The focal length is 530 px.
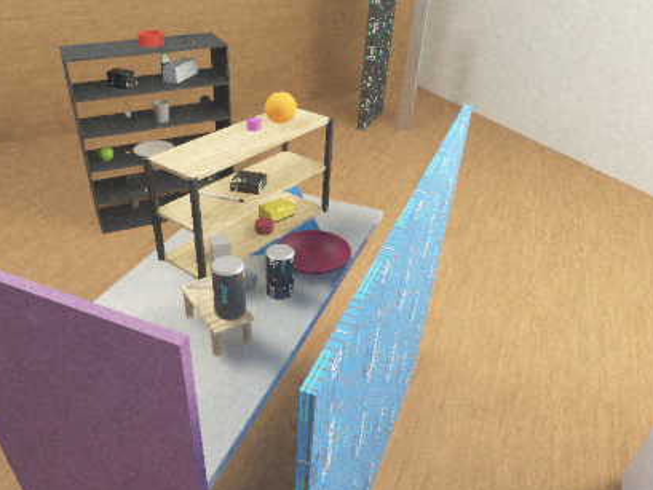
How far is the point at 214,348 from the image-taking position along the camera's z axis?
1075 mm

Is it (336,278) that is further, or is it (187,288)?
(336,278)

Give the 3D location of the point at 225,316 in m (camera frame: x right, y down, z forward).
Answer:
(-0.205, 0.146, 1.059)

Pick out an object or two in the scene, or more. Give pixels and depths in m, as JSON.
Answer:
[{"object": "box", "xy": [248, 182], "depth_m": 1.383}, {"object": "can", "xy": [280, 272], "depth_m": 1.214}, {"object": "bowl", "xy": [316, 251], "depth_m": 1.442}]

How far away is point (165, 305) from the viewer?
1218mm

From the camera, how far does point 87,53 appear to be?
2.268 meters

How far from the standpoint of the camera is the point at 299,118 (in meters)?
1.480

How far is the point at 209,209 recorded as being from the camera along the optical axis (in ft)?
4.306

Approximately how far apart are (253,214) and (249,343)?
0.549 m

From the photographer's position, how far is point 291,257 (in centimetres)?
121.0

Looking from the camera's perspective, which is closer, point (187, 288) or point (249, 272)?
point (187, 288)

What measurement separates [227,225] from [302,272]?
33.2 cm

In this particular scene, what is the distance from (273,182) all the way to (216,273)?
0.505m

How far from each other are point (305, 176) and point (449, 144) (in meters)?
0.434

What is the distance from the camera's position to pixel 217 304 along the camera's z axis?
104.9 cm

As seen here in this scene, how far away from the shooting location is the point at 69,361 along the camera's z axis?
29.38 inches

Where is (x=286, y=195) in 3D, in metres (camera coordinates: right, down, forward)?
(-0.130, -0.156, 1.693)
